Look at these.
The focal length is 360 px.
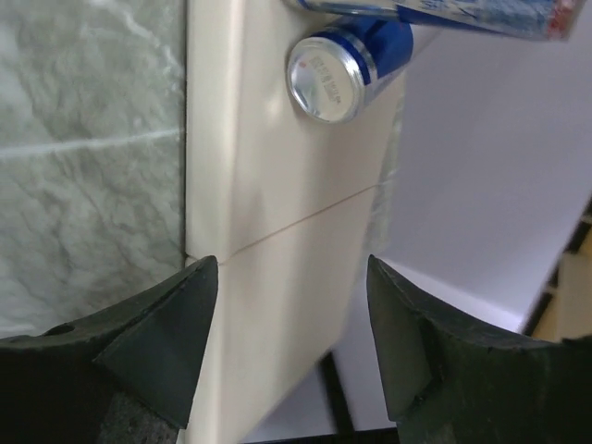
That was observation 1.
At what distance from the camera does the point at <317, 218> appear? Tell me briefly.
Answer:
The depth of the point at <317, 218> is 324mm.
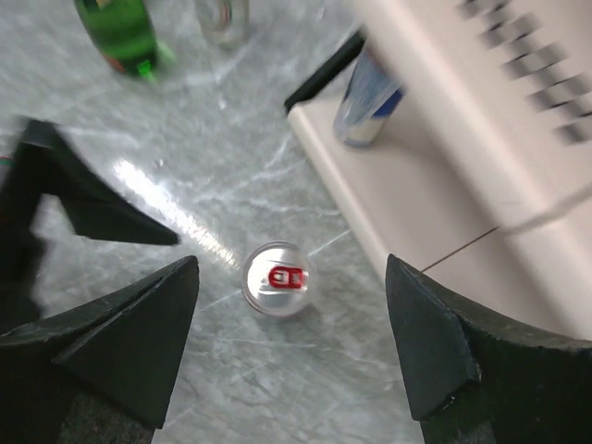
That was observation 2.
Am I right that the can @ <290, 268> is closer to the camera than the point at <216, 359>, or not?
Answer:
yep
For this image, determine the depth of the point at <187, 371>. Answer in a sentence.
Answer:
From where the picture was taken, the point at <187, 371> is about 345mm away.
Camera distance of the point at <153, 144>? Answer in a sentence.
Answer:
The image puts the point at <153, 144> at a depth of 412mm.
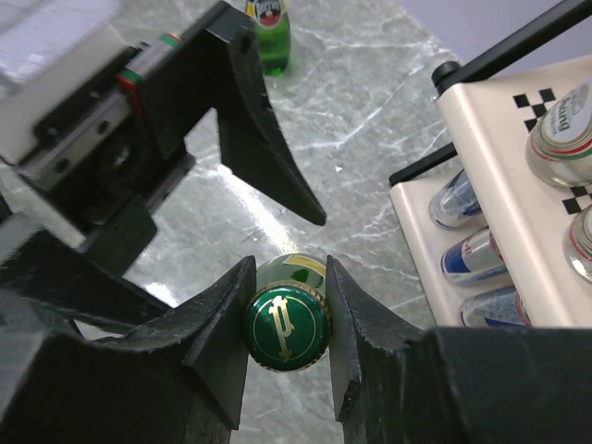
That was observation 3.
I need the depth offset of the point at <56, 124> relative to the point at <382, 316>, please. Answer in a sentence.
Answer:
The front-to-back separation from the point at <382, 316> back to the point at <56, 124> is 38mm.
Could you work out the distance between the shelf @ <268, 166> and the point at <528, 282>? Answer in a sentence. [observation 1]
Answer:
Between the shelf @ <268, 166> and the point at <528, 282>, the distance is 486mm.
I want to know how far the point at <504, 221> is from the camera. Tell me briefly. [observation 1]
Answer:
The point at <504, 221> sits 509mm from the camera.
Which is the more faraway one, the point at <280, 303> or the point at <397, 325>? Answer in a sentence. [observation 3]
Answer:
Between the point at <280, 303> and the point at <397, 325>, the object deeper in the scene is the point at <280, 303>.
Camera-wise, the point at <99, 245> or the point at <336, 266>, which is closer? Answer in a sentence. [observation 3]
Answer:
Depth-wise, of the point at <99, 245> and the point at <336, 266>, the nearer is the point at <336, 266>.
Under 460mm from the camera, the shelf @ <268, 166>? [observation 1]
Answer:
yep
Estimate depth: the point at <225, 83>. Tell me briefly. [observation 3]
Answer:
The point at <225, 83> is at a depth of 164mm.
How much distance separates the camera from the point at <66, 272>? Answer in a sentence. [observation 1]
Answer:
The z-distance from the camera to the point at <66, 272> is 173mm.
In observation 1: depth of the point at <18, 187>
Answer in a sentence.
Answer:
The estimated depth of the point at <18, 187> from the camera is 144mm.
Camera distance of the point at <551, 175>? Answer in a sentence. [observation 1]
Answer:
From the look of it, the point at <551, 175> is 446mm from the camera.
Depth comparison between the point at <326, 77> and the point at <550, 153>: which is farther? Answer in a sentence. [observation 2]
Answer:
In terms of distance to the camera, between the point at <326, 77> and the point at <550, 153> the larger belongs to the point at <326, 77>.
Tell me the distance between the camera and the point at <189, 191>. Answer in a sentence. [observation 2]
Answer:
The distance between the lens and the point at <189, 191> is 399mm.
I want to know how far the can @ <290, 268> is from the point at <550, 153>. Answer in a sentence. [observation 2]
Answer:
The segment joining the can @ <290, 268> and the point at <550, 153> has a length of 167mm.
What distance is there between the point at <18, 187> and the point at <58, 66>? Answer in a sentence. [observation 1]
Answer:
A string stretched from the point at <18, 187> to the point at <58, 66> would measure 51mm.
